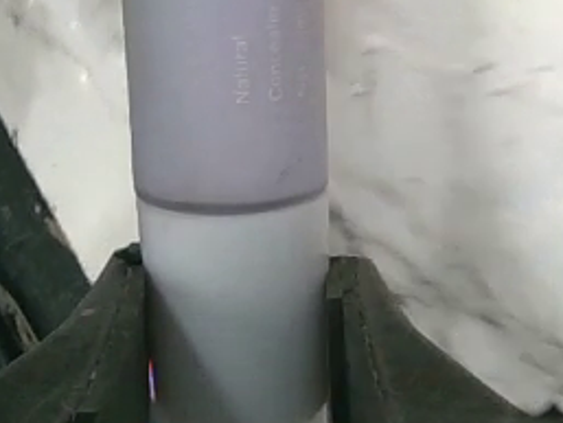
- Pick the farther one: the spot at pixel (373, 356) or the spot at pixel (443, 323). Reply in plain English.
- Of the spot at pixel (373, 356) and the spot at pixel (443, 323), the one sitting further away is the spot at pixel (443, 323).
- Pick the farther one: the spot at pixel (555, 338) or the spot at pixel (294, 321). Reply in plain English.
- Of the spot at pixel (555, 338) and the spot at pixel (294, 321), the one sitting further away is the spot at pixel (555, 338).
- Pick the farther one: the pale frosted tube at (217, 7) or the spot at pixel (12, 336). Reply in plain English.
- Of the pale frosted tube at (217, 7) and the spot at pixel (12, 336), the one sitting further away is the spot at pixel (12, 336).
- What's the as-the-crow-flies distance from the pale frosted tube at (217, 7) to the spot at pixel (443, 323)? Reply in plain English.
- Going straight from the pale frosted tube at (217, 7) to the spot at pixel (443, 323) covers 12.3 cm.
